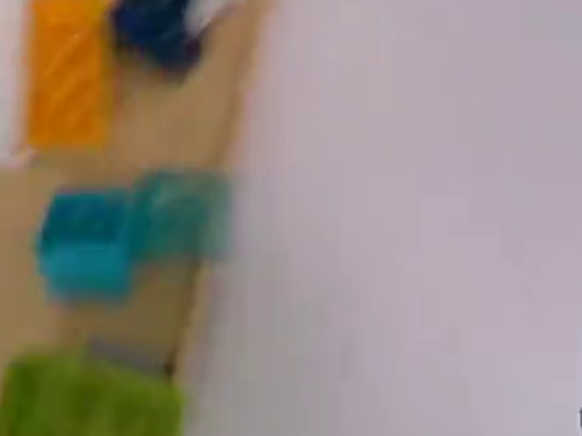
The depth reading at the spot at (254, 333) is 27 cm.
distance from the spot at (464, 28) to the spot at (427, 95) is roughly 3 cm
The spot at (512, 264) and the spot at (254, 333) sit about 11 cm from each other.
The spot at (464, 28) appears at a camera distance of 28 cm.
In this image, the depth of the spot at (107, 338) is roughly 27 cm.
